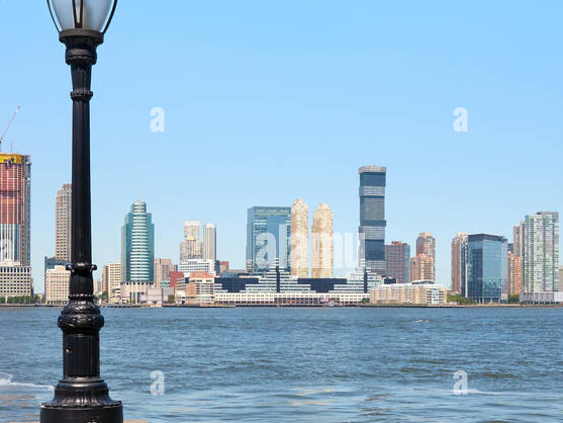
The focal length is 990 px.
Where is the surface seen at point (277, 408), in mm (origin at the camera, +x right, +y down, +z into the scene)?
(-169, 8077, 40183)

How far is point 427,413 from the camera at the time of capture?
3836 centimetres

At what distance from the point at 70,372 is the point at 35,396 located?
123 ft

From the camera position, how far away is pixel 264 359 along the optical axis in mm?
74864

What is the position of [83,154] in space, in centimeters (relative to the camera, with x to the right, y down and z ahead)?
(-135, -38, 686)

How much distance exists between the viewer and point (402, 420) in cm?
3569

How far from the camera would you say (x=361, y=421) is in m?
35.5

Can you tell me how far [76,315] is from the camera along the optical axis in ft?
21.9

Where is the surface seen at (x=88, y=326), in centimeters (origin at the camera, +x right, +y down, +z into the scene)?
(-129, 77, 663)

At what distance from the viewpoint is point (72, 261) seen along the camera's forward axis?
22.6 feet

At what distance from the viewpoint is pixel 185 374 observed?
2293 inches

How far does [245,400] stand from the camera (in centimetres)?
4353

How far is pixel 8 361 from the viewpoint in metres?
69.5
